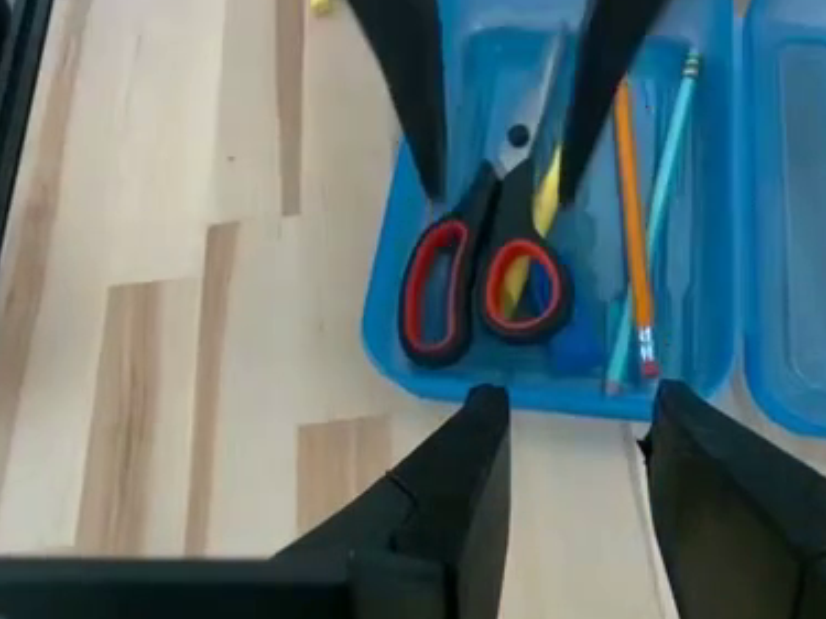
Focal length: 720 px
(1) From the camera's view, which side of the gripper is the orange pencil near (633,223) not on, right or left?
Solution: Left.
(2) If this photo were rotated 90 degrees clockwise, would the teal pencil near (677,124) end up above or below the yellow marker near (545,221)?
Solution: Below.
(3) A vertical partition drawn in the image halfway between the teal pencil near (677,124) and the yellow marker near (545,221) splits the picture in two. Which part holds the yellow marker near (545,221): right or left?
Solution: Left.
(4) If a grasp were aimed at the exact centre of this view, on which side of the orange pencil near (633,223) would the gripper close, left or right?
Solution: Left.
